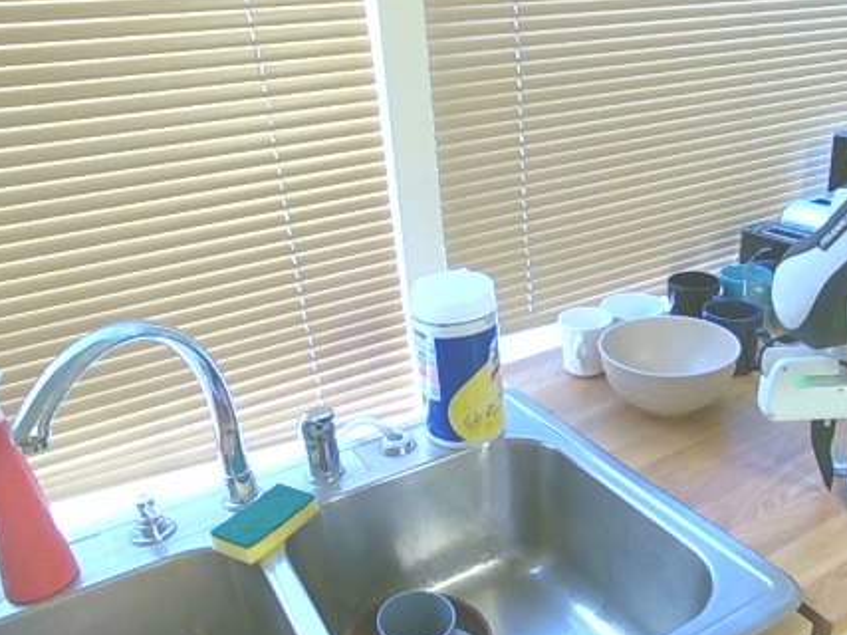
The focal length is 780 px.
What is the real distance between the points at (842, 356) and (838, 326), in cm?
14.7
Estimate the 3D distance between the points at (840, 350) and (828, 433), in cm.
11.0
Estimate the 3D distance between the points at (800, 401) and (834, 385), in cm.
3.8
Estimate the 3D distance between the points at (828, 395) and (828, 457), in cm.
8.0
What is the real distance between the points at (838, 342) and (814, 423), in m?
0.197
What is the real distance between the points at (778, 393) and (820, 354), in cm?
5.9
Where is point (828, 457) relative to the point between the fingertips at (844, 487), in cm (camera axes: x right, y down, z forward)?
-2.9, -3.8, -2.5
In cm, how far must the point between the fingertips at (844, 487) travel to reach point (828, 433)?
8.2
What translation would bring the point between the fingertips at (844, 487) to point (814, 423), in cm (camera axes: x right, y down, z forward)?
-4.9, -7.7, -3.9
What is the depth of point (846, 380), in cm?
82.4
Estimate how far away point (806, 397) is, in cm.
83.1
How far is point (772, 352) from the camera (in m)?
0.829
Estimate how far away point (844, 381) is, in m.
0.825
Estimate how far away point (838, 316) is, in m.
0.658
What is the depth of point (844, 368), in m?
0.810
